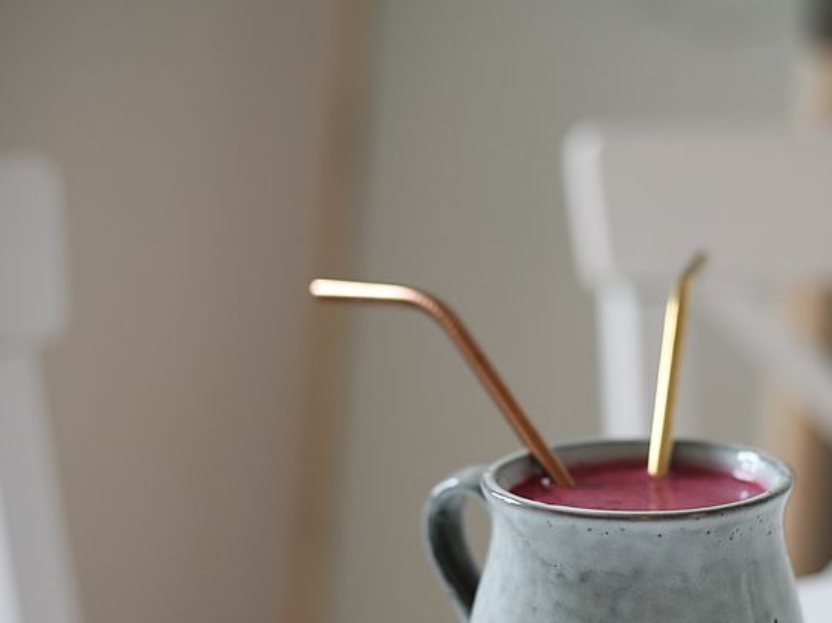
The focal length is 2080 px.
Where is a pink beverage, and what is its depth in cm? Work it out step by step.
Pixel: (641, 487)
Endpoints: (513, 487), (765, 487)
Size in the image = 765 - 513 = 252 px
Physical size ≈ 7.1 cm
Depth = focal length × physical size / size in the image = 2080 × 7.1 / 252 = 58.6 cm
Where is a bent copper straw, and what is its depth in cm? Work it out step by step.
Pixel: (469, 354)
Endpoints: (317, 278), (572, 479)
Size in the image = √((572 - 317)² + (479 - 278)²) = 325 px
Physical size ≈ 8.7 cm
Depth = focal length × physical size / size in the image = 2080 × 8.7 / 325 = 55.7 cm
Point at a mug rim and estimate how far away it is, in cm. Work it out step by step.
Pixel: (639, 450)
Endpoints: (481, 480), (794, 477)
Size in the image = √((794 - 481)² + (480 - 477)²) = 313 px
Physical size ≈ 8.5 cm
Depth = focal length × physical size / size in the image = 2080 × 8.5 / 313 = 56.5 cm
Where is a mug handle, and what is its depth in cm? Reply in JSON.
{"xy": [454, 537], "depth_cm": 59.8}
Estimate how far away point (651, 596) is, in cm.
54.5
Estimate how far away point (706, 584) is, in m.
0.549
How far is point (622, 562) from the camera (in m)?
0.544
